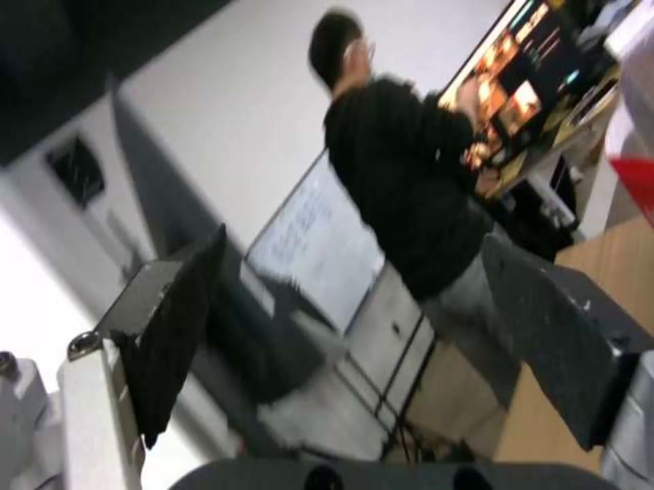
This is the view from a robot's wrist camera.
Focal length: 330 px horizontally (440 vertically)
| nearest to cam (pixel (350, 57)|pixel (510, 51)) | pixel (350, 57) |
| range delta pixel (187, 30) minus pixel (362, 53) (meters) | 1.81 |
| depth at pixel (367, 396) (meters) | 2.71 |
| pixel (157, 460) distance from viewpoint (meters) | 0.51 |
